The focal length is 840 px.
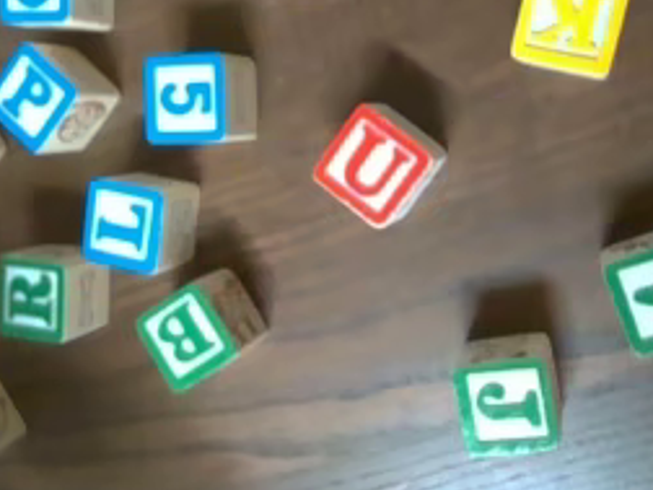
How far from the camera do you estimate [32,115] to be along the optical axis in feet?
1.007

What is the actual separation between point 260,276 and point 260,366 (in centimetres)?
3.5

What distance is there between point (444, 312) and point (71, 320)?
0.453 ft

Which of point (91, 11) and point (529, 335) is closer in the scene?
point (529, 335)

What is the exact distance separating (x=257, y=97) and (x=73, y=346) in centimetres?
13.0

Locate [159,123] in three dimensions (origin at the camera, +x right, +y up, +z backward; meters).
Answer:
(-0.058, 0.042, -0.291)

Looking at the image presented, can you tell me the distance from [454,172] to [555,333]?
6.6 cm

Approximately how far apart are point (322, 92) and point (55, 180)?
0.389 ft

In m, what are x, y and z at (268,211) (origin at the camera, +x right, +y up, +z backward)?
(-0.021, 0.013, -0.317)

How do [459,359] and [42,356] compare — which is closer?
[459,359]

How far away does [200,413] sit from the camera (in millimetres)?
338

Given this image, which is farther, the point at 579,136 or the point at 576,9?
the point at 579,136

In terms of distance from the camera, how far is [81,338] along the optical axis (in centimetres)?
35.0

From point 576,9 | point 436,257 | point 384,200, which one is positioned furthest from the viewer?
point 436,257

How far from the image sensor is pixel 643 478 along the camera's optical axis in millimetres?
289

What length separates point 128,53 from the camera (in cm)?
32.5

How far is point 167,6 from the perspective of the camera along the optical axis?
31.7cm

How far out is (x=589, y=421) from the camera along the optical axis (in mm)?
292

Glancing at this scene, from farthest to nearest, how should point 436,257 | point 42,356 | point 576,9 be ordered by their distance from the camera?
point 42,356
point 436,257
point 576,9

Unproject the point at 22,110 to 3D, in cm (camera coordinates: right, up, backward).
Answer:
(-11.1, 5.0, -30.8)

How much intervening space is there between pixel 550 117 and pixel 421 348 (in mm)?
94

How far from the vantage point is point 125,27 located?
0.323m

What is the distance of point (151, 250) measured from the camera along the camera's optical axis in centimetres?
30.0
